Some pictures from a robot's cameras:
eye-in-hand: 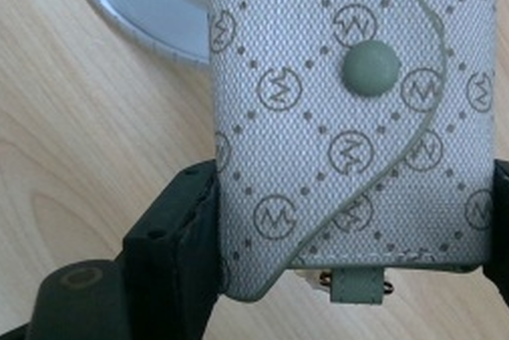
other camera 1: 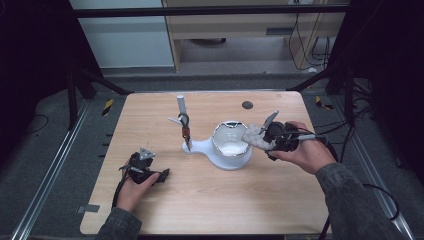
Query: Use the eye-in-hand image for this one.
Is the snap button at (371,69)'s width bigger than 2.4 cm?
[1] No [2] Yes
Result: [1] No
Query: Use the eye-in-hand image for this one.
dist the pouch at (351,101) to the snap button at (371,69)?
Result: 0.7 cm.
